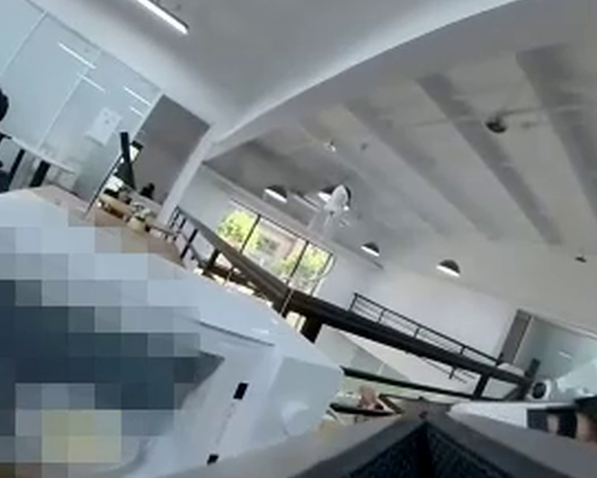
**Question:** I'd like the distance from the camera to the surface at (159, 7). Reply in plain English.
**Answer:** Roughly 12.0 feet.

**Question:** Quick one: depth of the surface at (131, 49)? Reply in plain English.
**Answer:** Looks like 15.0 feet.

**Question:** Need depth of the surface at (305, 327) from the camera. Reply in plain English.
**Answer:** The surface at (305, 327) sits about 4.2 feet away.

